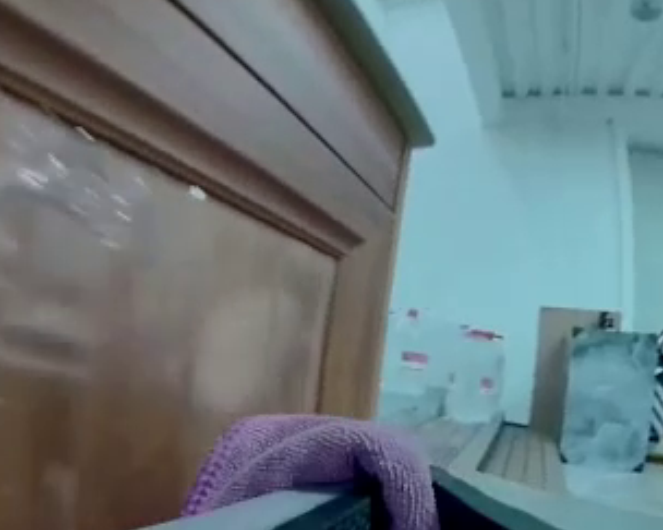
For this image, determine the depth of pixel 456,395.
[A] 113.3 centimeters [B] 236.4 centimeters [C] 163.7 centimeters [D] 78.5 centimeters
[C]
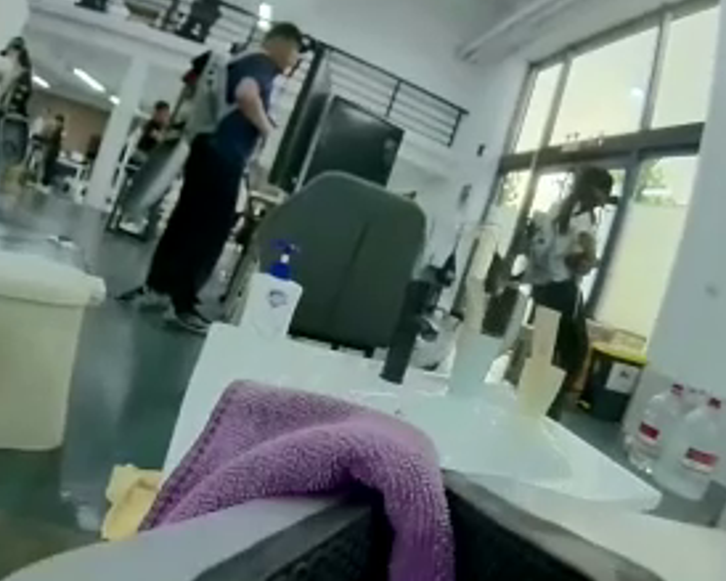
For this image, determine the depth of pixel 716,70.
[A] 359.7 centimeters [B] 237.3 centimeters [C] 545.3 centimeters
[B]
